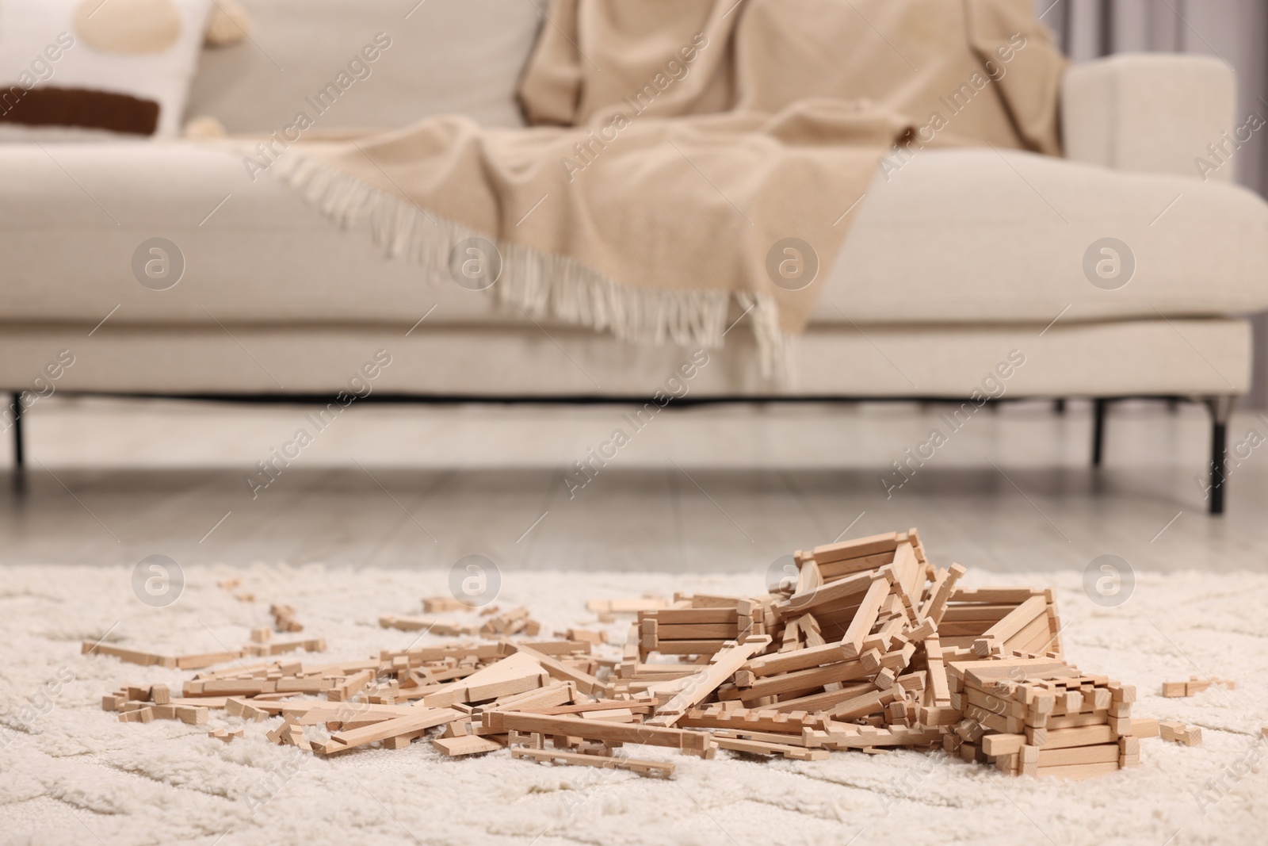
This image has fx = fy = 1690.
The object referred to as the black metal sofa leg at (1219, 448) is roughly 0.5 ft long.
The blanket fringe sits 7.2 ft from the camera.
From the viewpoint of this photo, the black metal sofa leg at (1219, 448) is 7.3 ft away.
